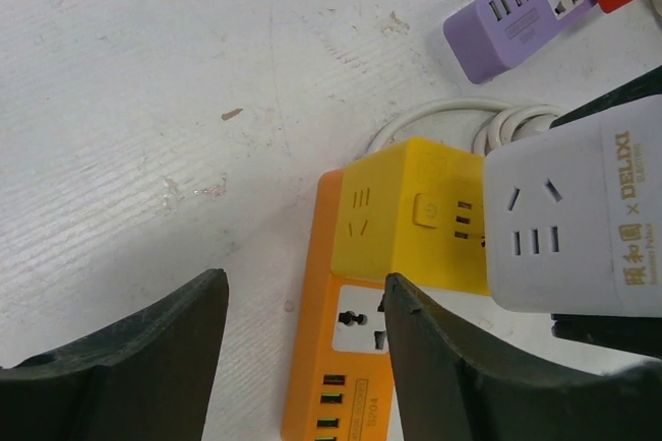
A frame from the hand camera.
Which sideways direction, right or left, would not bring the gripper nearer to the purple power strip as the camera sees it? left
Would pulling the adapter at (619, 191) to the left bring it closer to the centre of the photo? yes
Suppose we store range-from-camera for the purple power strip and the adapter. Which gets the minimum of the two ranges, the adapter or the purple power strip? the adapter
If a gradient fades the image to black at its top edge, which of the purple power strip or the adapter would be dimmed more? the purple power strip
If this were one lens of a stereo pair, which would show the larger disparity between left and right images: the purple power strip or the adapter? the adapter
